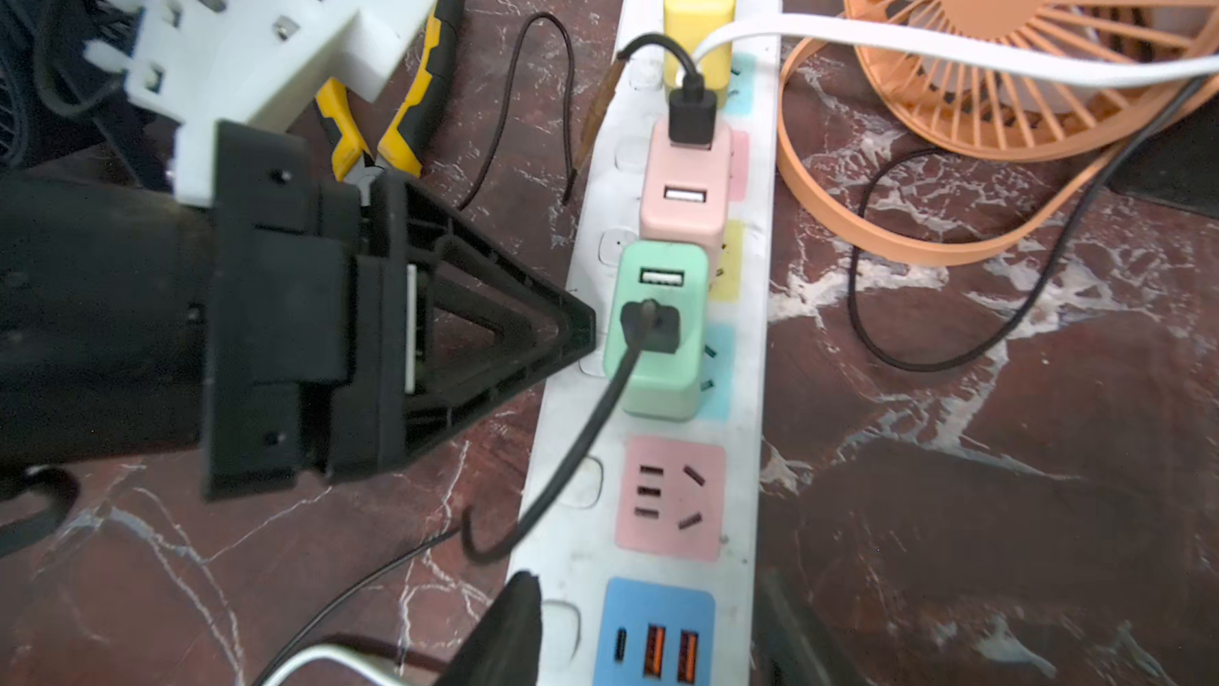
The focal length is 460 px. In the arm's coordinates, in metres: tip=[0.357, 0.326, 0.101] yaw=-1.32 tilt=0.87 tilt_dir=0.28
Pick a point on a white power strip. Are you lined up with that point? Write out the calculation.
White power strip: pixel (572, 552)
Going straight down, the gripper lands at: (653, 579)
Offset right in the picture ≈ -0.026 m
Offset up in the picture ≈ 0.008 m
Picture right, in the arm's axes = (cos(yaw), sin(yaw)) = (cos(-1.32), sin(-1.32)) = (0.248, -0.969)
Picture up, in the arm's axes = (-sin(yaw), cos(yaw)) = (0.969, 0.248)
Move = offset right · picture right + offset up · picture up = -0.026 · (0.248, -0.969) + 0.008 · (0.969, 0.248) = (0.001, 0.027) m
Target = tip + move = (0.357, 0.326) + (0.001, 0.027) = (0.358, 0.353) m
Length of the move = √(0.001² + 0.027²) = 0.027 m
Lined up (within 0.02 m)? 0.027 ≥ 0.02, so no
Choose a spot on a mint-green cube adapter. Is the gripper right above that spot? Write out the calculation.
Mint-green cube adapter: pixel (664, 270)
Going straight down, the gripper lands at: (653, 579)
Offset right in the picture ≈ 0.004 m
Offset up in the picture ≈ 0.075 m
Picture right, in the arm's axes = (cos(yaw), sin(yaw)) = (cos(-1.32), sin(-1.32)) = (0.248, -0.969)
Picture up, in the arm's axes = (-sin(yaw), cos(yaw)) = (0.969, 0.248)
Move = offset right · picture right + offset up · picture up = 0.004 · (0.248, -0.969) + 0.075 · (0.969, 0.248) = (0.074, 0.015) m
Target = tip + move = (0.357, 0.326) + (0.074, 0.015) = (0.431, 0.341) m
Length of the move = √(0.074² + 0.015²) = 0.076 m
Lined up (within 0.02 m)? 0.076 ≥ 0.02, so no
